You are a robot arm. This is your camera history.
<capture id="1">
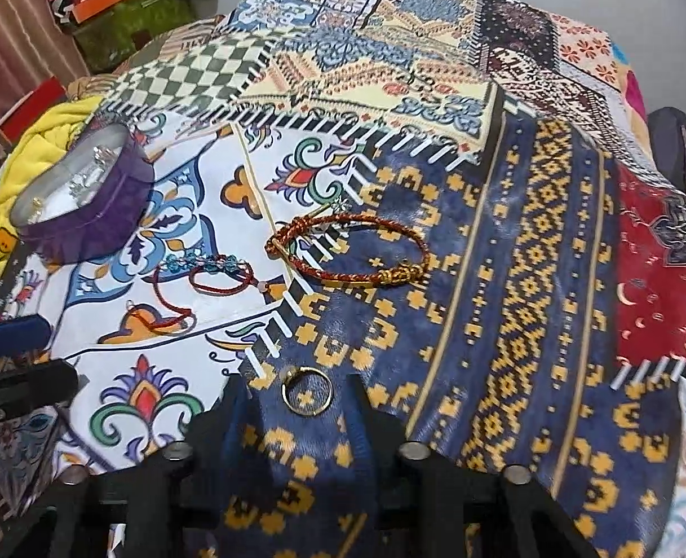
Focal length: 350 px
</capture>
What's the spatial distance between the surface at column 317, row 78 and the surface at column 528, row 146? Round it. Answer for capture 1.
Close to 5 inches.

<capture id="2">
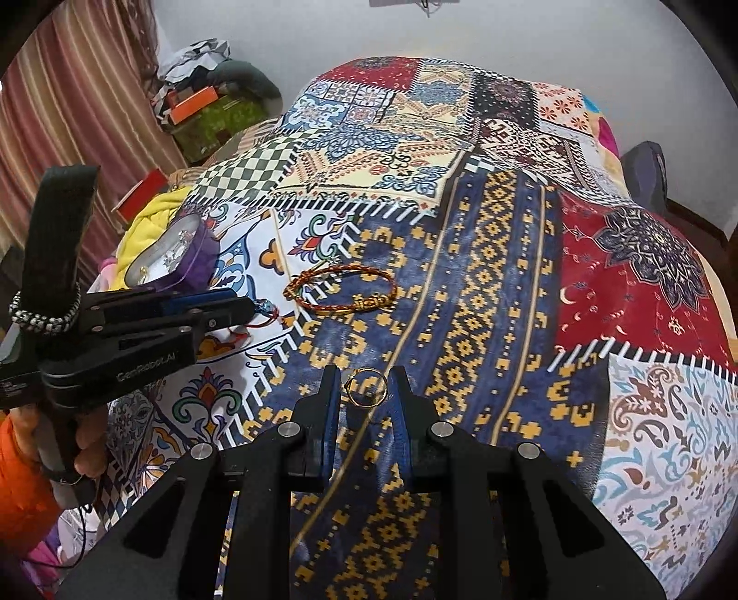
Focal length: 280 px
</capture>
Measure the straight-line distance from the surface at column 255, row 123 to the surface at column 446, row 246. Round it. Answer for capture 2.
Looks like 68 inches.

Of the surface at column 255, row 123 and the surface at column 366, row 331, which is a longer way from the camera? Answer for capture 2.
I'd go with the surface at column 255, row 123.

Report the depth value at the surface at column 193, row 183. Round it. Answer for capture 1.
It's about 7 inches away.

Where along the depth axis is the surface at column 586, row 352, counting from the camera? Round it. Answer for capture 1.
The surface at column 586, row 352 sits about 5 inches away.

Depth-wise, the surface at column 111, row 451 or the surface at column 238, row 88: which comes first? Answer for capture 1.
Closer: the surface at column 111, row 451

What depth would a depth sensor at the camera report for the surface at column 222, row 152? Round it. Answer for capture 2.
It's 37 inches away.

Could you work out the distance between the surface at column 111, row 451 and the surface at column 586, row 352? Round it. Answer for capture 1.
Straight line: 8 inches.

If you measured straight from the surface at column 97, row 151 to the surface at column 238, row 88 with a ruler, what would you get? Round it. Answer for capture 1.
It comes to 4 inches.

